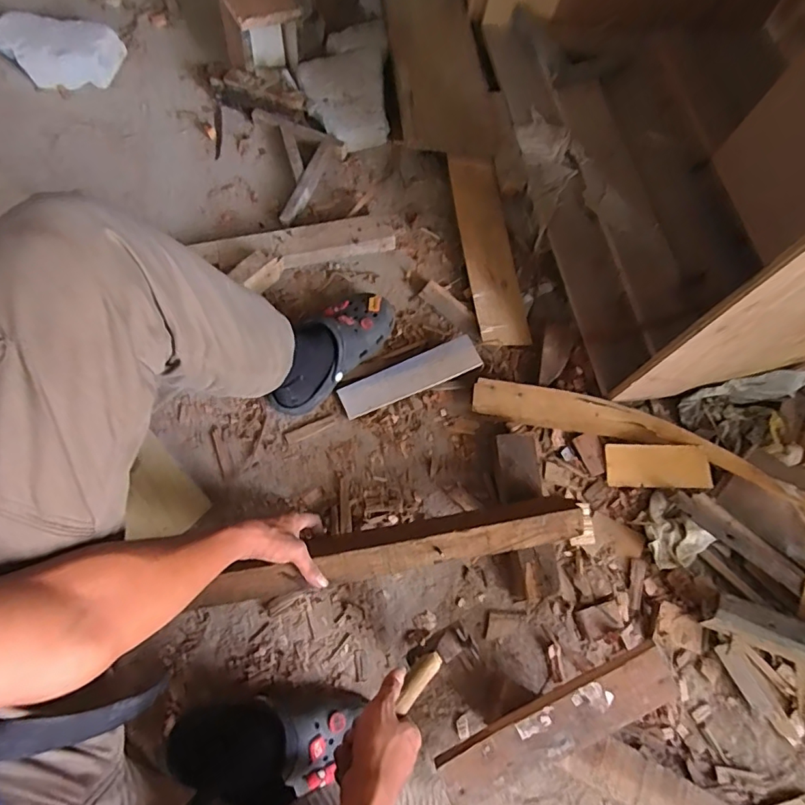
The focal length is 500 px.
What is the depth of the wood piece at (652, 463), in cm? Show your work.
Opposite edges: (606, 465), (710, 467)
Physical size: about 16.9 cm
Apparent size = sqrt((710 - 606)^2 + (467 - 465)^2) = 104 px
Depth = focal length * physical size / apparent size = 500 * 16.9 / 104 = 81.2 cm
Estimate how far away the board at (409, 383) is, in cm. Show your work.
Opposite edges: (342, 407), (476, 349)
Physical size: about 23.8 cm
Apparent size = sqrt((476 - 342)^2 + (407 - 349)^2) = 146 px
Depth = focal length * physical size / apparent size = 500 * 23.8 / 146 = 81.5 cm
